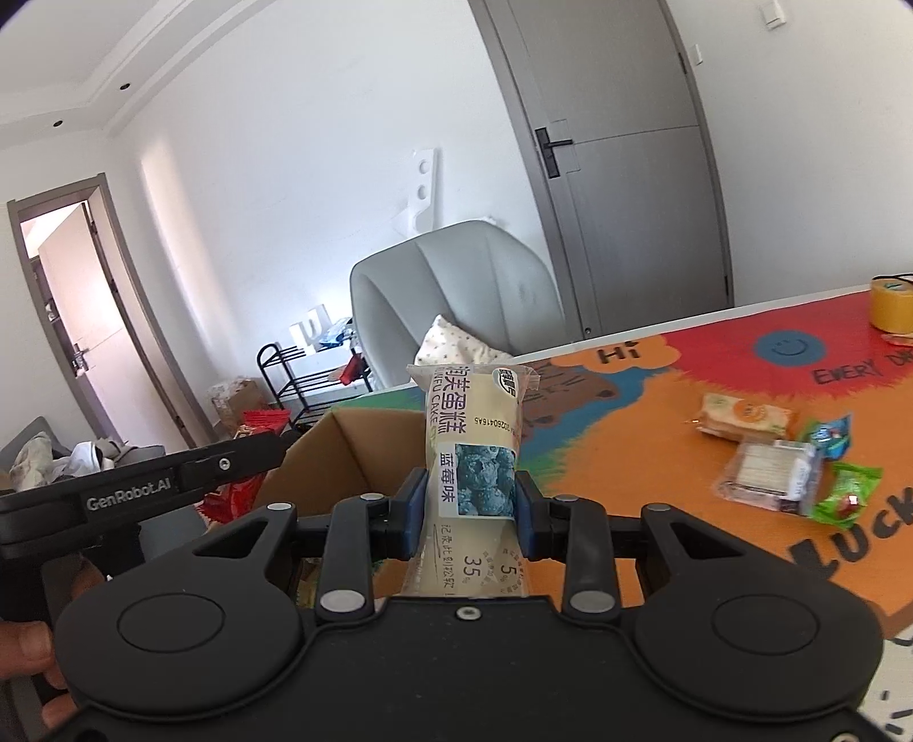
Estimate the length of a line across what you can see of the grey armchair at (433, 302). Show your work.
True size ≈ 44.7 cm
Edges: (355, 321), (550, 274)
Size in pixels = √((550 − 355)² + (321 − 274)²) = 201 px
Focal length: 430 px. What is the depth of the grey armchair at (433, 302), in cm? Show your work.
Depth = focal length × true size ÷ size in pixels = 430 × 44.7 ÷ 201 = 95.6 cm
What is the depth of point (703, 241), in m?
1.725
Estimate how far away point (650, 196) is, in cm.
167.5
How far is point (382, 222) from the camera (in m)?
1.909
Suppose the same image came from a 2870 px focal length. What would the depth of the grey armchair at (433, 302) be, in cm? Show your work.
Depth = focal length × true size ÷ size in pixels = 2870 × 44.7 ÷ 201 = 638.3 cm
